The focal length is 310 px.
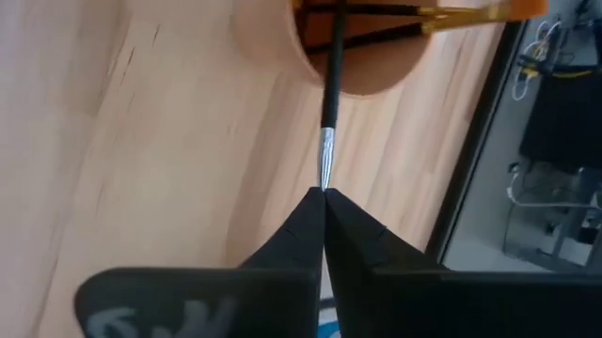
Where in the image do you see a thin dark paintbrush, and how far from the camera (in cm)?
(331,84), 12.1 cm

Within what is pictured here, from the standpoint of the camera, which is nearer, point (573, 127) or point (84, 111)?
point (84, 111)

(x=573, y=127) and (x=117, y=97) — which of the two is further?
(x=573, y=127)

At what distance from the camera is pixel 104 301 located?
0.03 metres

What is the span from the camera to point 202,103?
22.9 cm

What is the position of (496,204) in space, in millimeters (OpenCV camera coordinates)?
(1348, 234, 2066)

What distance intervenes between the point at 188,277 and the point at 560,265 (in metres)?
2.84

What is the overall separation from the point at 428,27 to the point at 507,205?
97.47 inches

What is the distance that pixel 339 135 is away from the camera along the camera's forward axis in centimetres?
29.6

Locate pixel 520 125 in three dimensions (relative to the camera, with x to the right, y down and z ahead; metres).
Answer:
(1.466, -0.295, 1.996)

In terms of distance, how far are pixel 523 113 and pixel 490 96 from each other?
2.04m

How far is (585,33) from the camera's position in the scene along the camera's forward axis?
6.669 ft

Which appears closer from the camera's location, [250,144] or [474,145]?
[250,144]

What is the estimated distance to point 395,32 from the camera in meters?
0.15

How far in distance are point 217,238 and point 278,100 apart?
127 mm

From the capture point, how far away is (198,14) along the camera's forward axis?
0.21 metres

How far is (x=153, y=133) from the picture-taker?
0.22 metres

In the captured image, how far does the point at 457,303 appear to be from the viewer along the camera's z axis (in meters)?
0.03
